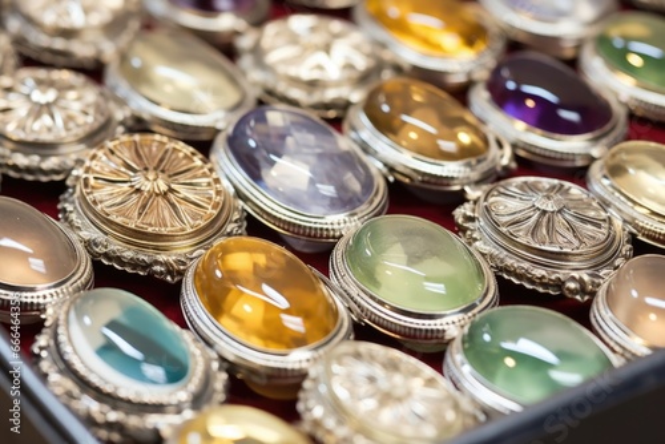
In this image, the depth of the silver floral medallion at (149, 205) is roughly 23 cm.
